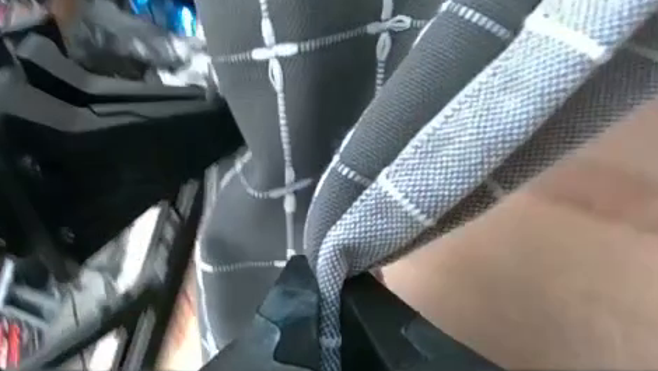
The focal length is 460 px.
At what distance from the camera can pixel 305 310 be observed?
0.07 m

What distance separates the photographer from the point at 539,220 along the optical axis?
16.7cm

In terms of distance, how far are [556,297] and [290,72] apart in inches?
4.49

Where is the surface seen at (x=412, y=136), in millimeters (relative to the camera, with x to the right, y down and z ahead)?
(16, -10, 92)

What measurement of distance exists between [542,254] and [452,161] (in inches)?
3.91

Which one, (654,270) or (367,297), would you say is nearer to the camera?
(367,297)

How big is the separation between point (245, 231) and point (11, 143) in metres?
0.07

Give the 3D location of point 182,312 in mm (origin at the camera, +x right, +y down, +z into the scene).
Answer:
(-128, 111, 382)

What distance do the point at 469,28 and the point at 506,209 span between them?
0.11m

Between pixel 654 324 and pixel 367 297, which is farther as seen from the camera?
pixel 654 324

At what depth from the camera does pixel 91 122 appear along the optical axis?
0.13 m

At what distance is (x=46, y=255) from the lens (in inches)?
5.33

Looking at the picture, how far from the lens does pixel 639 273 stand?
14.1 centimetres

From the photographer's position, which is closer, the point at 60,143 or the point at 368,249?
the point at 368,249

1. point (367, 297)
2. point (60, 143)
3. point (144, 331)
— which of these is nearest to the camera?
point (367, 297)

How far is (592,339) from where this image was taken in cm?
14.6

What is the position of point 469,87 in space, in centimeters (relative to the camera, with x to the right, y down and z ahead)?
(2.5, -1.7, 8.4)

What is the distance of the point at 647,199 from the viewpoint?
144 mm

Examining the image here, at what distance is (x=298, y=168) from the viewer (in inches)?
5.18

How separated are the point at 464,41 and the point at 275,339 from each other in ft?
0.21

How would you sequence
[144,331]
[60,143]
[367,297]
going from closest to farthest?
[367,297] → [60,143] → [144,331]

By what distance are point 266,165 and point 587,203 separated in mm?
106

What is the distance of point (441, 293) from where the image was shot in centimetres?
18.9
